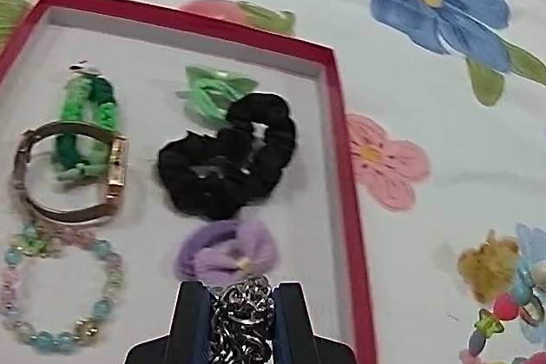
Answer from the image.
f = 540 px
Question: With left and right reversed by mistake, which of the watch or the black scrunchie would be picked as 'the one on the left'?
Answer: the black scrunchie

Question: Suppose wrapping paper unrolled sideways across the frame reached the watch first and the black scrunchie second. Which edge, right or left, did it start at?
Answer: left

